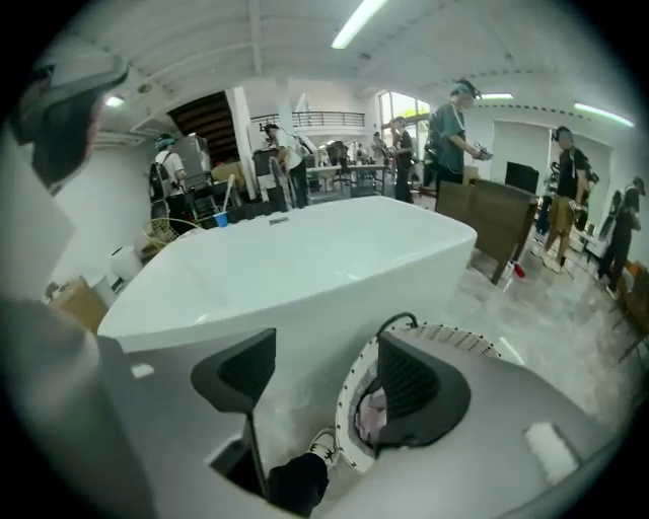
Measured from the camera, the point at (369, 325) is 41.1 centimeters away.
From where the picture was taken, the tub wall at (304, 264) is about 93.5 centimeters away.
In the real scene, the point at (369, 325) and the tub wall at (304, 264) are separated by 60.6 centimeters, point to point.
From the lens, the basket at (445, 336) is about 33.9 centimeters away.
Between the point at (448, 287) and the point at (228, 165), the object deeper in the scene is the point at (228, 165).
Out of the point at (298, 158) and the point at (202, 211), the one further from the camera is the point at (202, 211).
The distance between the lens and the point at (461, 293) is 89.9 centimeters.
